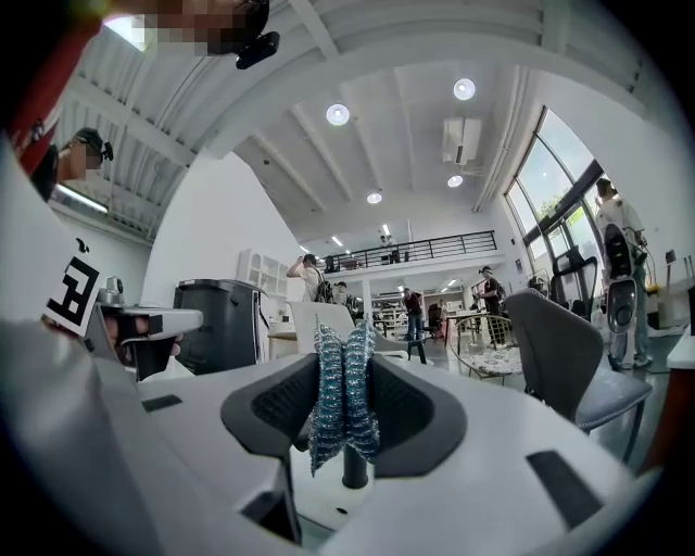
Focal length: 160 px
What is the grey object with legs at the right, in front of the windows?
It is a chair.
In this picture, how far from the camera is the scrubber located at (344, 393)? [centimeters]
Looks like 8cm.
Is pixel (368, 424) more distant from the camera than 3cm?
yes
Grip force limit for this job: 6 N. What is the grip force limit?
The grip force limit is 6 N.
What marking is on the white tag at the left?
A black-and-white square code pattern
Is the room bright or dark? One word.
Bright
